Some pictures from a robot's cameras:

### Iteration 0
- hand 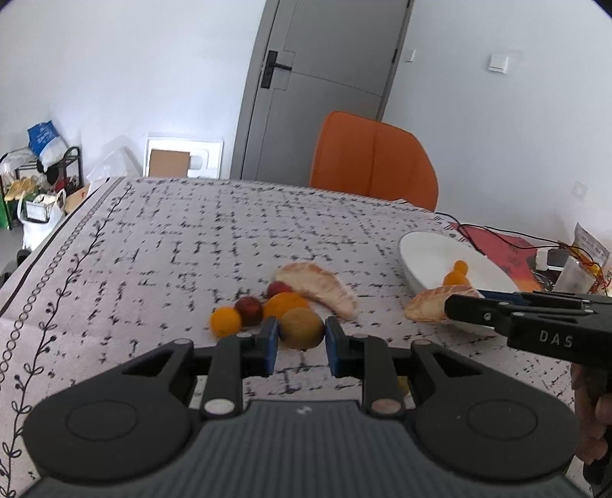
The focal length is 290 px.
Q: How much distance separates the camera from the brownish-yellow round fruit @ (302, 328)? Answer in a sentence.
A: The range from the camera to the brownish-yellow round fruit @ (302, 328) is 139 mm.
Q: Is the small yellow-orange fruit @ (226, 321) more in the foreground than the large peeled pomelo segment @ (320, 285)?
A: Yes.
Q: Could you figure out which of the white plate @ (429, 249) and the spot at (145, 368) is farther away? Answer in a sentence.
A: Of the two, the white plate @ (429, 249) and the spot at (145, 368), the farther is the white plate @ (429, 249).

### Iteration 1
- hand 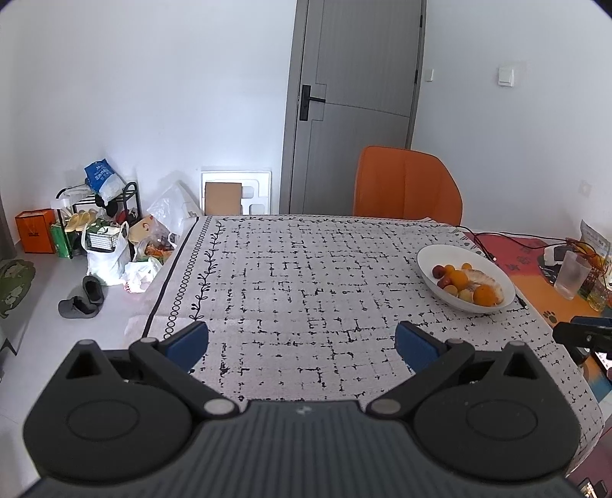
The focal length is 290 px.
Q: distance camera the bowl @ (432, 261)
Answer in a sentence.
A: Seen from the camera, the bowl @ (432, 261) lies at a depth of 514 mm.
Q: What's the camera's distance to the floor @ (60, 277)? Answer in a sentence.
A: The distance between the camera and the floor @ (60, 277) comes out to 1437 mm.
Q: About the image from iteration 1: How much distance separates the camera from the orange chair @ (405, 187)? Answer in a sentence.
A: In camera coordinates, the orange chair @ (405, 187) has a depth of 990 mm.
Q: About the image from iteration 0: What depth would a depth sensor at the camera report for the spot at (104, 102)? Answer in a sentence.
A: Along the camera's viewing axis, the spot at (104, 102) is 1179 mm out.
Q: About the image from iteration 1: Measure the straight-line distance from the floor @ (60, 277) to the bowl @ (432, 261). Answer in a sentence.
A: Measured point to point, the floor @ (60, 277) and the bowl @ (432, 261) are 2137 mm apart.
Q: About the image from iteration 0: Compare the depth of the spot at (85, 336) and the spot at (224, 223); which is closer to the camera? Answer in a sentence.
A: Between the spot at (85, 336) and the spot at (224, 223), the one closer to the camera is the spot at (85, 336).
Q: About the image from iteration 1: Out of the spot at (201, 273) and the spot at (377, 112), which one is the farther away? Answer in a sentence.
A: Of the spot at (201, 273) and the spot at (377, 112), the more remote from the camera is the spot at (377, 112).
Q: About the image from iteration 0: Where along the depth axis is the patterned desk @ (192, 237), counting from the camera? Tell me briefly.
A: The scene depth at the patterned desk @ (192, 237) is 315 mm.
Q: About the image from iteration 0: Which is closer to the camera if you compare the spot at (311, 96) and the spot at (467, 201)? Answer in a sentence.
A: Depth-wise, of the spot at (311, 96) and the spot at (467, 201), the nearer is the spot at (467, 201).
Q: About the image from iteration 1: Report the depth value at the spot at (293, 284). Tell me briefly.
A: The depth of the spot at (293, 284) is 440 mm.
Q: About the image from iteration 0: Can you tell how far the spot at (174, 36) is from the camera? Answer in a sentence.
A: Seen from the camera, the spot at (174, 36) lies at a depth of 1098 mm.
